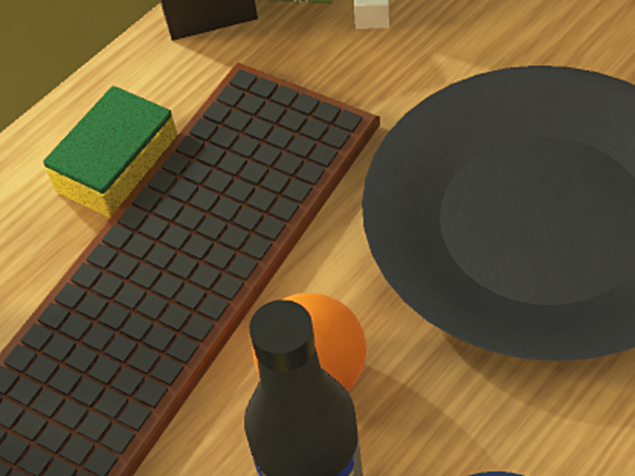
- sensor-to-plate near 548,212 distance (centimeters): 88.2
- 3D dist the keyboard near 127,333 to the plate near 548,212 (centimeters): 31.3
- d(pixel 165,344, pixel 142,203) (centimeters): 12.4
